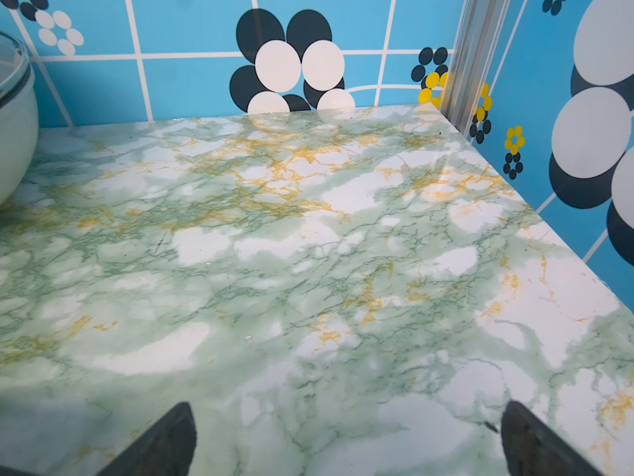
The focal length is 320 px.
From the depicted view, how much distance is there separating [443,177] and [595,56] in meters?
0.162

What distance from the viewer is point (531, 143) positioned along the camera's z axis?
35.3 cm

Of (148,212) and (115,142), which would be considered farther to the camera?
(115,142)

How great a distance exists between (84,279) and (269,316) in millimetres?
139

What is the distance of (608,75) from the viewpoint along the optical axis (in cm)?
26.0

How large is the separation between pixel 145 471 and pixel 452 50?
0.504 metres

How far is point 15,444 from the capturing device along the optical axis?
6.62 inches

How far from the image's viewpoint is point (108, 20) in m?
0.344

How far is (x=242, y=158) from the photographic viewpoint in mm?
351

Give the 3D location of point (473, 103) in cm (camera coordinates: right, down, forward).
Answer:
(22.7, -18.0, 43.8)

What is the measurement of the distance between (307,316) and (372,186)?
15.5 centimetres

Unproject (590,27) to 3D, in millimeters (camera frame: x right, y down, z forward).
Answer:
(252, -180, 271)

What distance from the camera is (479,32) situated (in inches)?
15.04

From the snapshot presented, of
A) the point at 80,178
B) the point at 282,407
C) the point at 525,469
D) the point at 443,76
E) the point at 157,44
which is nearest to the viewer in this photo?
the point at 525,469

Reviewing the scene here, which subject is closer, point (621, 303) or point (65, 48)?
point (621, 303)

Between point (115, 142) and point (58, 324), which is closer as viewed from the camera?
point (58, 324)

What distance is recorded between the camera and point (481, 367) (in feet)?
0.620

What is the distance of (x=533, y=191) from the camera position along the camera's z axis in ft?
1.171

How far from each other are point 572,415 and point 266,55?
427mm

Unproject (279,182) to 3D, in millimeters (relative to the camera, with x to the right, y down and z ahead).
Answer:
(-36, -52, 321)

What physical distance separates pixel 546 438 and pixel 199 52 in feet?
1.426

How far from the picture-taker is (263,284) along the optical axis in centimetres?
23.5

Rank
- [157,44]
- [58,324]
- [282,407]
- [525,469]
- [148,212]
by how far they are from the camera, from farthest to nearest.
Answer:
[157,44]
[148,212]
[58,324]
[282,407]
[525,469]
